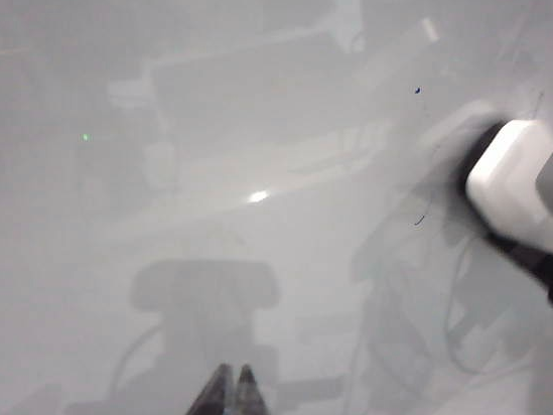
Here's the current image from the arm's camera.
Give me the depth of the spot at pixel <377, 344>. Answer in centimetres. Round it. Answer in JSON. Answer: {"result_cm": 30}
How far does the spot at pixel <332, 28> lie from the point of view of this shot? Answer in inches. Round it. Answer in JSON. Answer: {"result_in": 8}
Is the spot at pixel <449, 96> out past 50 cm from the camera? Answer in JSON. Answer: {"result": false}
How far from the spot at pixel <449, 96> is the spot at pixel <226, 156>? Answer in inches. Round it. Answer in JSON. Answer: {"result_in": 5}
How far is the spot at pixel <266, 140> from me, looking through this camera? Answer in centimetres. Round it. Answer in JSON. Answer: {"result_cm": 22}
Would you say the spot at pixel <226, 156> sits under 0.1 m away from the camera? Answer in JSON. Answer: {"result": false}
